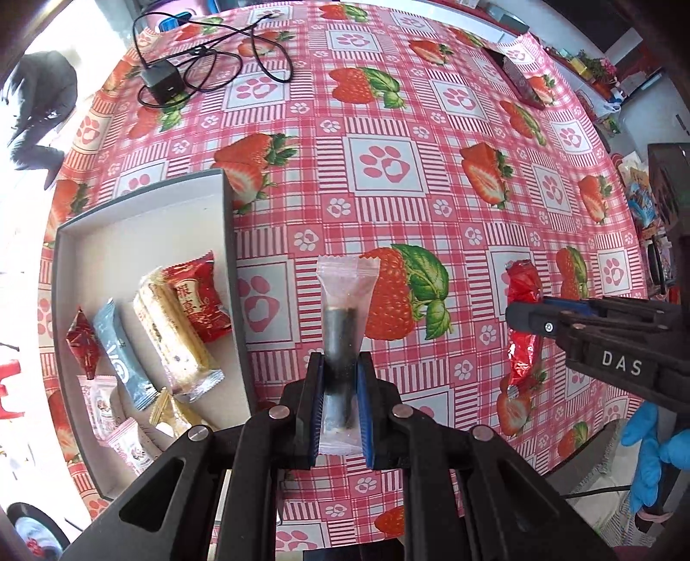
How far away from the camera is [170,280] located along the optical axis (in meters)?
0.159

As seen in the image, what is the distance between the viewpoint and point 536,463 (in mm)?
198

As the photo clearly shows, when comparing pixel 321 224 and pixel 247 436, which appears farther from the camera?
pixel 321 224

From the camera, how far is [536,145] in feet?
0.822

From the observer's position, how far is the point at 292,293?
194 mm

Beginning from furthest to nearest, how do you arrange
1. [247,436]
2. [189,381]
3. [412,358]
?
[412,358], [189,381], [247,436]

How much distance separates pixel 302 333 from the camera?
0.627ft

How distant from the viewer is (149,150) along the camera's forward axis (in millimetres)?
193

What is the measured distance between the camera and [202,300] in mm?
162

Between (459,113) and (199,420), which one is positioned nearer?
(199,420)

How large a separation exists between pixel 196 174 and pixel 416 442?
0.211 metres

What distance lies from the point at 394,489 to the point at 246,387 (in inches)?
6.18

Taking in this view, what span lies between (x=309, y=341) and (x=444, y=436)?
0.133 m

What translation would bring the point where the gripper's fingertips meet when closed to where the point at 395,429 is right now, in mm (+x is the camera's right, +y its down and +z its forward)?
(18, 8, -56)

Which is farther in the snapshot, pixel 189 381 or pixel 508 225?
pixel 508 225

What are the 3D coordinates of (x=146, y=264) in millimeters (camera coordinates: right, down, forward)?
(-163, -24, 180)

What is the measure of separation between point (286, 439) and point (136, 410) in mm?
191

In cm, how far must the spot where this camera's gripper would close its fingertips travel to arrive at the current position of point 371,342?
7.0

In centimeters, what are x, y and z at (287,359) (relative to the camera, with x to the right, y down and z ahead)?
(-3.8, 4.8, 18.8)

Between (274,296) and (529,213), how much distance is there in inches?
10.99

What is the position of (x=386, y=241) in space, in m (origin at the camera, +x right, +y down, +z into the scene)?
(0.037, -0.041, 0.207)

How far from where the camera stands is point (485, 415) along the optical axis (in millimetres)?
199

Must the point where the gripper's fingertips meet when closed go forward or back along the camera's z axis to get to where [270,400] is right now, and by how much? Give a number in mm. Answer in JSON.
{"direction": "forward", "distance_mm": 52}

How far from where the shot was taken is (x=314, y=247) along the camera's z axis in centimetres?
19.9

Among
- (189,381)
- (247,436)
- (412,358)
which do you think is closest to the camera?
(247,436)

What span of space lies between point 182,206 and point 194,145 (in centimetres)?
7.0

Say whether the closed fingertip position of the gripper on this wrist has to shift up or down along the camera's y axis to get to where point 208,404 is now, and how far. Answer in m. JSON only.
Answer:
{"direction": "down", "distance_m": 0.050}
